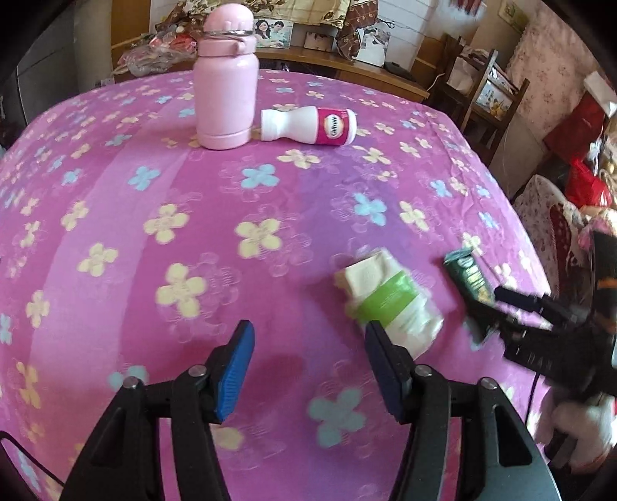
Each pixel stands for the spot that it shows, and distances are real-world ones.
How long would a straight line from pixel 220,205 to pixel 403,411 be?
194 mm.
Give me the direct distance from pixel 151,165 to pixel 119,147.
96 mm.
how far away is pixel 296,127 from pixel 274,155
42 mm.
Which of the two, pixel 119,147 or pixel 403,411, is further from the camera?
Pixel 119,147.
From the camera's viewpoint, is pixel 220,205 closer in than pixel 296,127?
Yes.
